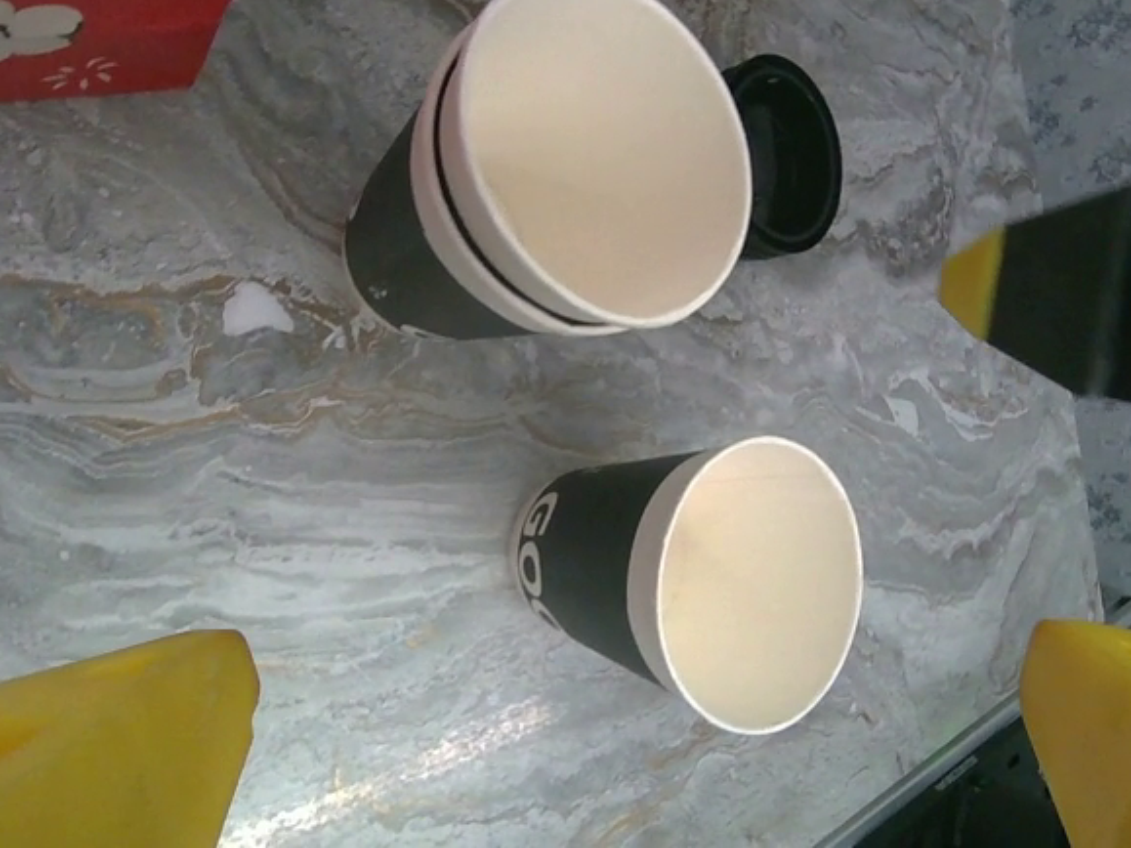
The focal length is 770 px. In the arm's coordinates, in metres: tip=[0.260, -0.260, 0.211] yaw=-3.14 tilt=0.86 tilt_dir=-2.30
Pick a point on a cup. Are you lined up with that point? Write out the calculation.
Cup: at (706, 569)
Spot straight below the gripper: (265, 562)
Gap right in the picture ≈ 0.140 m
Gap up in the picture ≈ -0.005 m
Picture right, in the arm's axes = (cos(yaw), sin(yaw)) = (cos(-3.14), sin(-3.14)) = (-1.000, -0.002)
Picture up, in the arm's axes = (-sin(yaw), cos(yaw)) = (0.002, -1.000)
Move = gap right · picture right + gap up · picture up = 0.140 · (-1.000, -0.002) + (-0.005) · (0.002, -1.000) = (-0.140, 0.005) m
New position = tip + move = (0.260, -0.260) + (-0.140, 0.005) = (0.120, -0.255) m
Length of the move = √((-0.140)² + 0.005²) = 0.140 m
Lined up (within 0.02 m)? 0.140 ≥ 0.02, so no
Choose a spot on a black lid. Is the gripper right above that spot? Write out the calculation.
Black lid: at (790, 124)
Spot straight below the gripper: (265, 562)
Gap right in the picture ≈ 0.221 m
Gap up in the picture ≈ 0.206 m
Picture right, in the arm's axes = (cos(yaw), sin(yaw)) = (cos(-3.14), sin(-3.14)) = (-1.000, -0.002)
Picture up, in the arm's axes = (-sin(yaw), cos(yaw)) = (0.002, -1.000)
Move = gap right · picture right + gap up · picture up = 0.221 · (-1.000, -0.002) + 0.206 · (0.002, -1.000) = (-0.221, -0.206) m
New position = tip + move = (0.260, -0.260) + (-0.221, -0.206) = (0.039, -0.466) m
Length of the move = √((-0.221)² + (-0.206)²) = 0.302 m
Lined up (within 0.02 m)? 0.302 ≥ 0.02, so no
